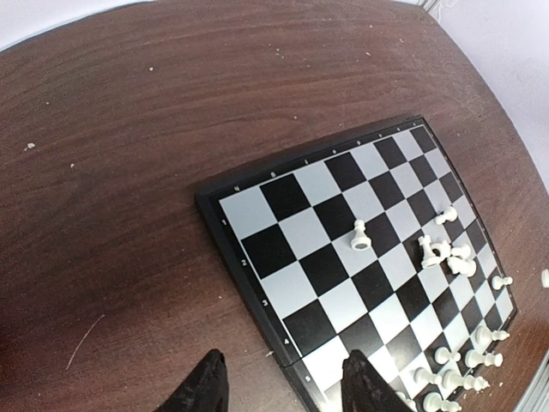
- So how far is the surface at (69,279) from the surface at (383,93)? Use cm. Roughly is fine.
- 38 cm
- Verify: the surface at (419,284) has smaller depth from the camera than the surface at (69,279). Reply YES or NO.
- NO
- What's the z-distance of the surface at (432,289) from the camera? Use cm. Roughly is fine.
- 24 cm
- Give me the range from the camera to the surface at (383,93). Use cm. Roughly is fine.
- 33 cm
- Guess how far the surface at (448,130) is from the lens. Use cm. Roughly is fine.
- 35 cm
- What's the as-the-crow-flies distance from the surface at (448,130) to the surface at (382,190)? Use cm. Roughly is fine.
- 19 cm
